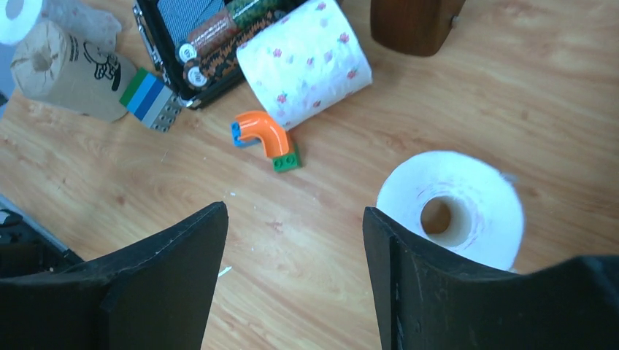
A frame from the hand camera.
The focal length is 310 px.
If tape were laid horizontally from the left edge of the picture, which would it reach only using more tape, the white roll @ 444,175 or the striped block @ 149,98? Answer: the white roll
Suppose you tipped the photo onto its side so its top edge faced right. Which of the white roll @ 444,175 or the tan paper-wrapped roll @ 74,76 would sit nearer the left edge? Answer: the white roll
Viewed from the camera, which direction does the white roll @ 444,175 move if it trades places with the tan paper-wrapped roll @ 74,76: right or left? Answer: left
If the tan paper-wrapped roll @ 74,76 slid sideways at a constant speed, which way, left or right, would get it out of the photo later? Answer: right
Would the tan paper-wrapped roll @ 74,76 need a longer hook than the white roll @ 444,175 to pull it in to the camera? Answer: yes
